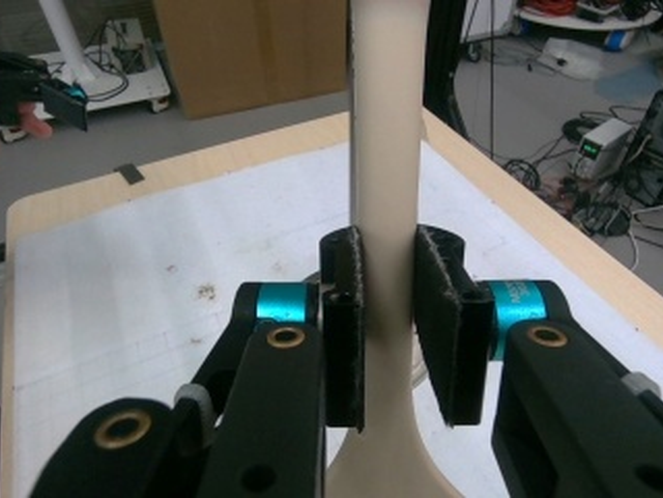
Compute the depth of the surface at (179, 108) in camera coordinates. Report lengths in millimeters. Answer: 1981 mm
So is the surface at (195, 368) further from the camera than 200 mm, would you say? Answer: yes
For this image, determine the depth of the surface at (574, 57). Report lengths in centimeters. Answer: 228.7 cm
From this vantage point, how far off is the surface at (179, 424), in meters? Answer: 0.056 m
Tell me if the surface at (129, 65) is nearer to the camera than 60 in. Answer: no
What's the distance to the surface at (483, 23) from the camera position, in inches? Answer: 90.0 in
